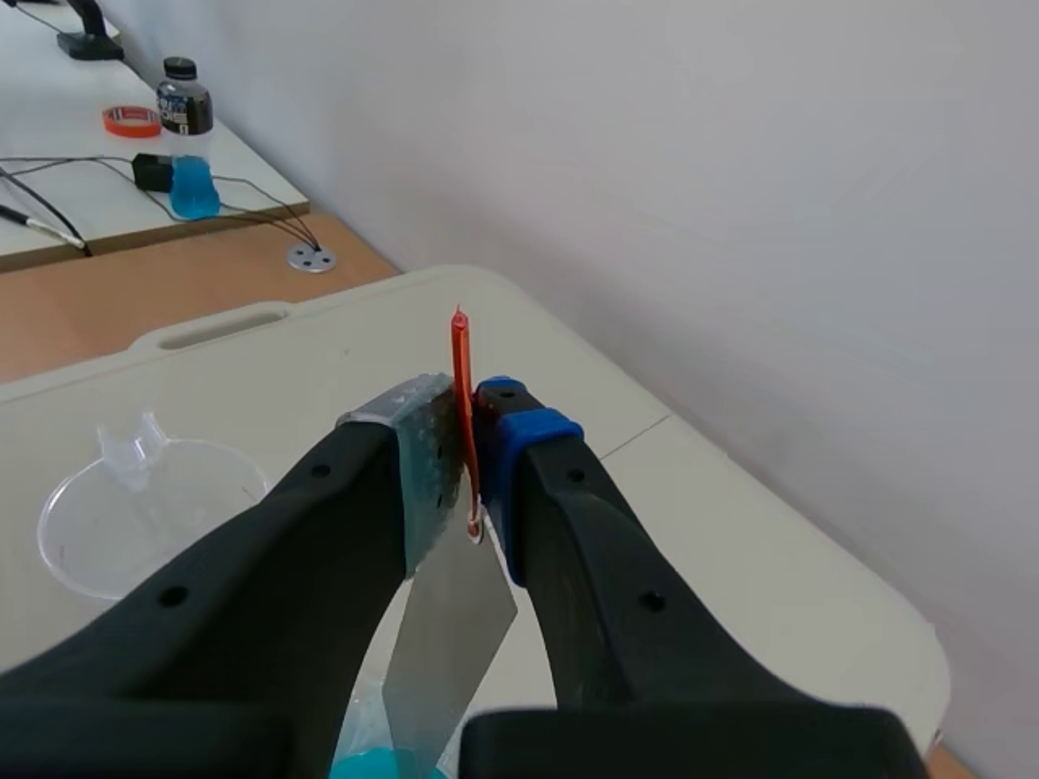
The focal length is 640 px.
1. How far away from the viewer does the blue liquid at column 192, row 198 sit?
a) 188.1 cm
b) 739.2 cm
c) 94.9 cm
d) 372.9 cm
c
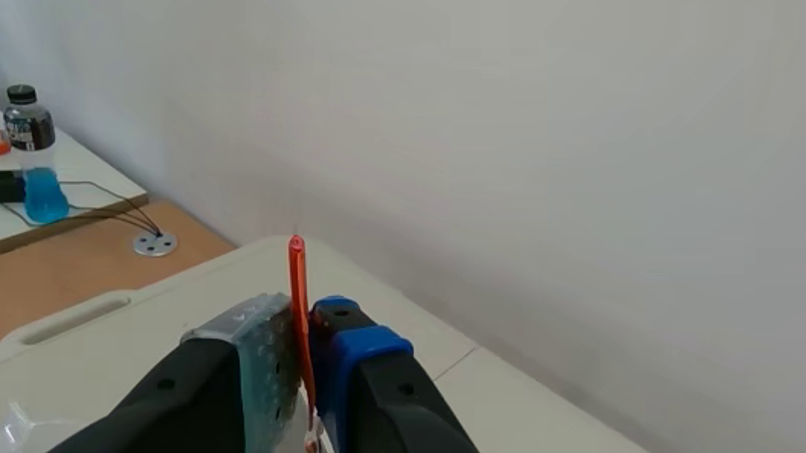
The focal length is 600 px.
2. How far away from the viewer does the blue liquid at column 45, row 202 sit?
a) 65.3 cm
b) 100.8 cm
b
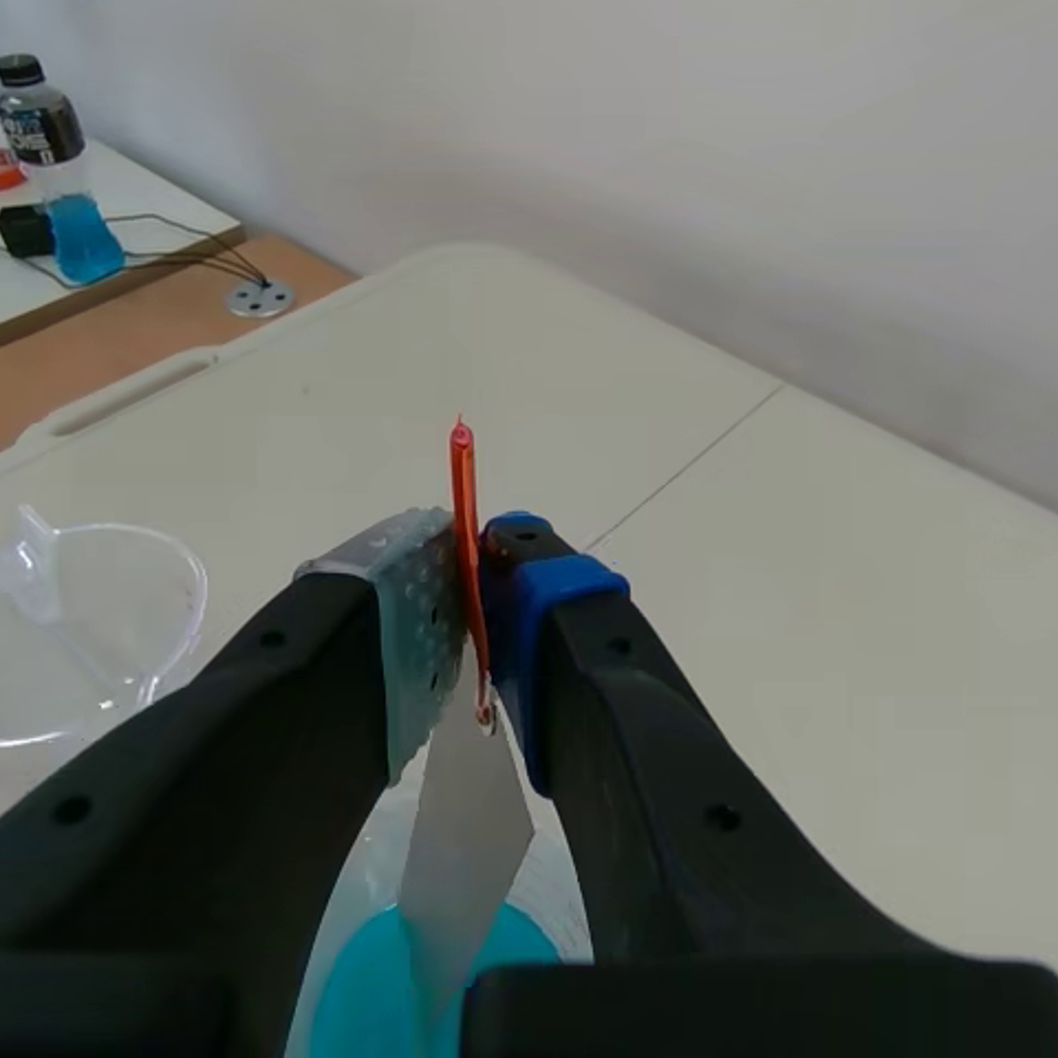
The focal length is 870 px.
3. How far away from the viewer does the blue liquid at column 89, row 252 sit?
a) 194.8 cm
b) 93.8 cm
b
